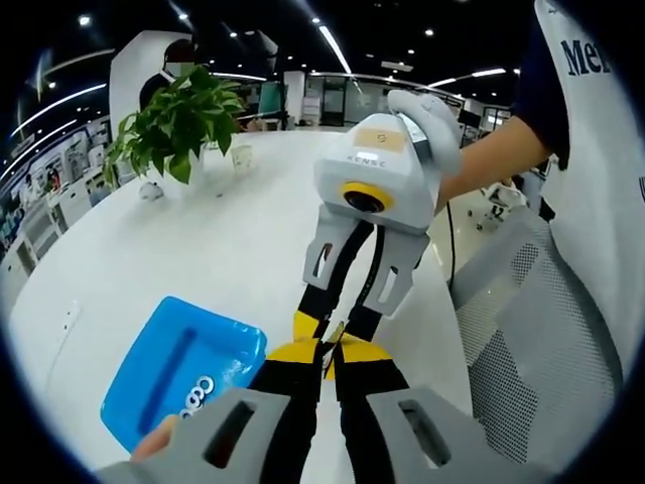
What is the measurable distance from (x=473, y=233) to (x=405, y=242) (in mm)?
2265

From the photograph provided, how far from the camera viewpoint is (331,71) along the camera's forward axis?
14.967ft

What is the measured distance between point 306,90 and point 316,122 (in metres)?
1.084

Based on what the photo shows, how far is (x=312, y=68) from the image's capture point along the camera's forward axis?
4.482 m

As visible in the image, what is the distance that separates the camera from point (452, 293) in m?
0.276

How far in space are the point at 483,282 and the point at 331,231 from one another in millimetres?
233

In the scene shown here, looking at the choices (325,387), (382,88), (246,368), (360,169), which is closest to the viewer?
(360,169)

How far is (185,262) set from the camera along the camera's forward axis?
286mm

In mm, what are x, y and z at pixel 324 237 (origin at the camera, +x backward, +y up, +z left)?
(-163, 4, 2)

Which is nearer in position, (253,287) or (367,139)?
(367,139)

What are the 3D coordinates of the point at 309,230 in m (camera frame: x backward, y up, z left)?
(-0.373, 0.022, 0.030)

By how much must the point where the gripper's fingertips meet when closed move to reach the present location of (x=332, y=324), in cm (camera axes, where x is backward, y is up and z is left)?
(-11.1, -3.3, -0.2)

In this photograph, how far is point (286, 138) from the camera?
1.166 meters

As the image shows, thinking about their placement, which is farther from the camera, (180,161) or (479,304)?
(180,161)

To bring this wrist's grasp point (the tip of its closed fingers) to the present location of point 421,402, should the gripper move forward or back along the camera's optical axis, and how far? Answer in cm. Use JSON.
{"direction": "back", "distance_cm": 6.9}

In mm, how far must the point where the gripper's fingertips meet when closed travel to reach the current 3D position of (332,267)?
57

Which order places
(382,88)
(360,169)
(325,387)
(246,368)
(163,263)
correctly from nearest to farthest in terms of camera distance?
1. (360,169)
2. (246,368)
3. (325,387)
4. (163,263)
5. (382,88)

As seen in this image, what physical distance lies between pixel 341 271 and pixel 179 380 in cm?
20.0

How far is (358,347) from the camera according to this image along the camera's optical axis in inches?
3.87

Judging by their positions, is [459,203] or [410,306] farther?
[459,203]

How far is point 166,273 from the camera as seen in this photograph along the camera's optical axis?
0.262m

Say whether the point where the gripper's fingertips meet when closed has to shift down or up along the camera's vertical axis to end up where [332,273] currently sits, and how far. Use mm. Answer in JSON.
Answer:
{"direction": "up", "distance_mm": 36}

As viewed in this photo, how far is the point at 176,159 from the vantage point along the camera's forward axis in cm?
35.9

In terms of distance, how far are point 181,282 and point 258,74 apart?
5.813 m

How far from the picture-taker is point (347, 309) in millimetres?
245

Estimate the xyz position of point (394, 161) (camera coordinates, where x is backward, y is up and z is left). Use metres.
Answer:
(-0.088, 0.036, -0.030)

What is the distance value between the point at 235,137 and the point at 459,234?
2147mm
